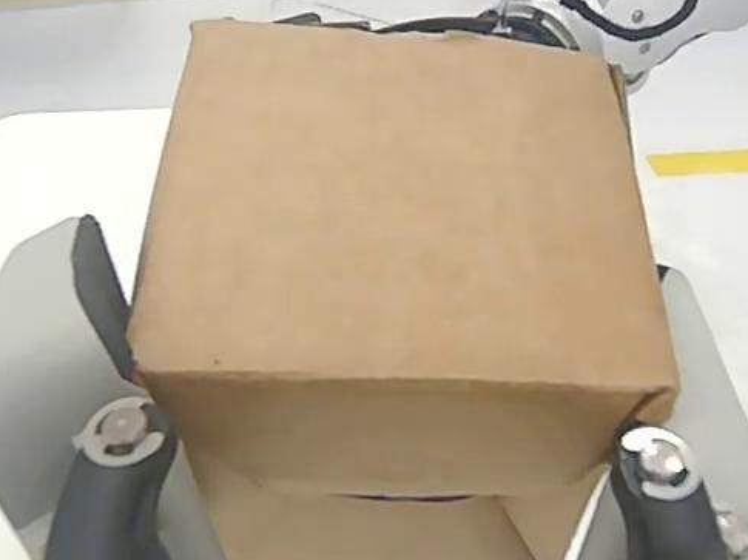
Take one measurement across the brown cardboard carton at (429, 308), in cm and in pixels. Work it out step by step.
True size ≈ 7.3 cm
Edge pixels: (132, 291), (667, 322)
Apparent size = √((667 - 132)² + (322 - 291)²) = 536 px
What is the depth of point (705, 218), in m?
1.599
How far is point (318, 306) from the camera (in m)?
0.100
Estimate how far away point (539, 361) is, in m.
0.096
